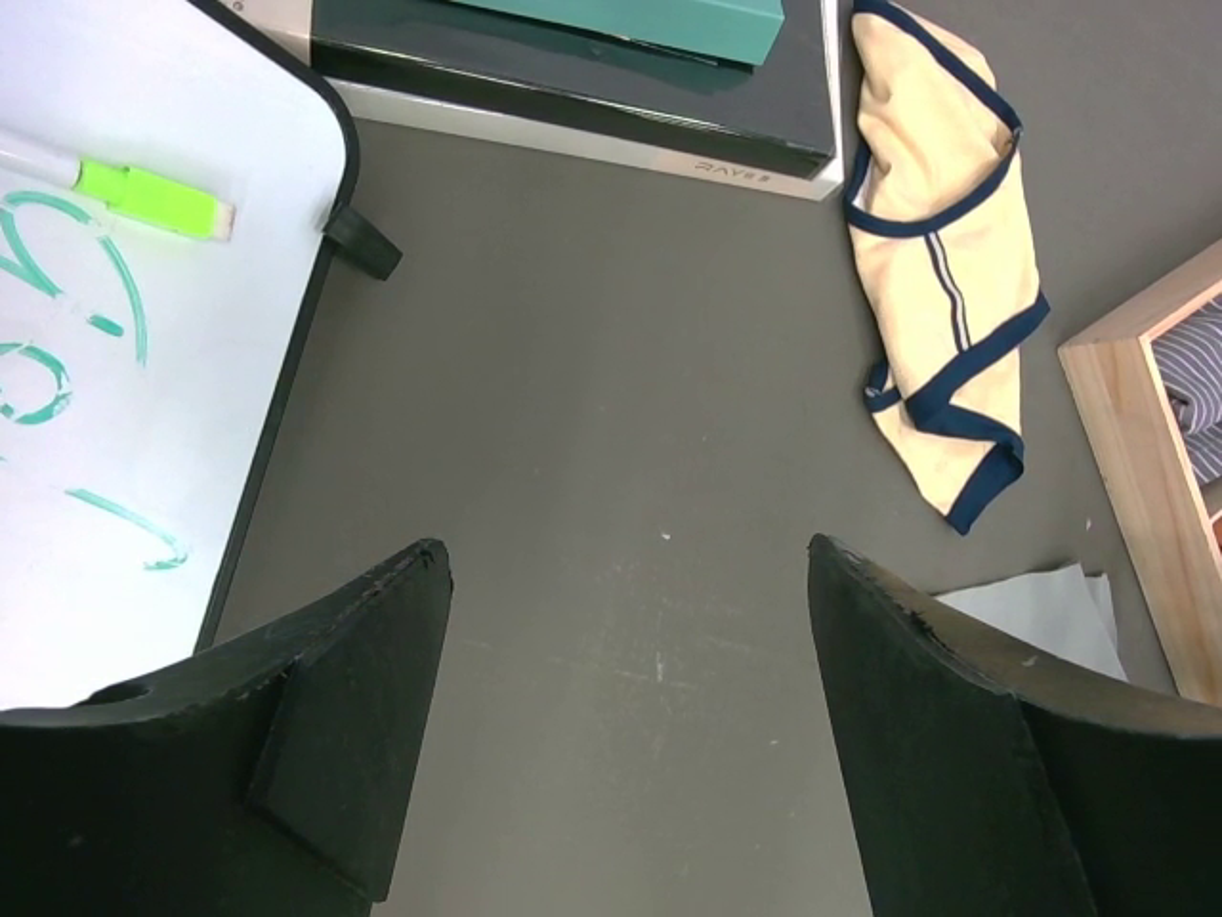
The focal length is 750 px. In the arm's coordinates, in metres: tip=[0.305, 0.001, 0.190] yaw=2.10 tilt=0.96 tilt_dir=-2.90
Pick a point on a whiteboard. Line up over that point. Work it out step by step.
Whiteboard: pixel (146, 335)
Going straight down, the gripper lands at: (472, 520)
Gap right in the picture ≈ -0.109 m
Gap up in the picture ≈ 0.059 m
Picture right, in the arm's axes = (cos(yaw), sin(yaw)) = (cos(2.10), sin(2.10)) = (-0.505, 0.863)
Picture up, in the arm's axes = (-sin(yaw), cos(yaw)) = (-0.863, -0.505)
Move = gap right × picture right + gap up × picture up = -0.109 × (-0.505, 0.863) + 0.059 × (-0.863, -0.505) = (0.004, -0.124) m
Goal = tip + move = (0.305, 0.001) + (0.004, -0.124) = (0.309, -0.123) m
Distance to move = √(0.004² + (-0.124)²) = 0.124 m
Lined up before moving (within 0.02 m)? 0.124 ≥ 0.02, so no
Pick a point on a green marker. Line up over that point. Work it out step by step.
Green marker: pixel (134, 191)
Going straight down, the gripper lands at: (472, 520)
Gap right in the picture ≈ -0.108 m
Gap up in the picture ≈ 0.095 m
Picture right, in the arm's axes = (cos(yaw), sin(yaw)) = (cos(2.10), sin(2.10)) = (-0.505, 0.863)
Picture up, in the arm's axes = (-sin(yaw), cos(yaw)) = (-0.863, -0.505)
Move = gap right × picture right + gap up × picture up = -0.108 × (-0.505, 0.863) + 0.095 × (-0.863, -0.505) = (-0.027, -0.141) m
Goal = tip + move = (0.305, 0.001) + (-0.027, -0.141) = (0.278, -0.140) m
Distance to move = √((-0.027)² + (-0.141)²) = 0.144 m
Lined up before moving (within 0.02 m)? 0.144 ≥ 0.02, so no
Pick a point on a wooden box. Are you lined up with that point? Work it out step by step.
Wooden box: pixel (1165, 514)
Going straight down, the gripper lands at: (472, 520)
Gap right in the picture ≈ 0.386 m
Gap up in the picture ≈ -0.004 m
Picture right, in the arm's axes = (cos(yaw), sin(yaw)) = (cos(2.10), sin(2.10)) = (-0.505, 0.863)
Picture up, in the arm's axes = (-sin(yaw), cos(yaw)) = (-0.863, -0.505)
Move = gap right × picture right + gap up × picture up = 0.386 × (-0.505, 0.863) + (-0.004) × (-0.863, -0.505) = (-0.191, 0.335) m
Goal = tip + move = (0.305, 0.001) + (-0.191, 0.335) = (0.114, 0.336) m
Distance to move = √((-0.191)² + 0.335²) = 0.386 m
Lined up (within 0.02 m)? 0.386 ≥ 0.02, so no
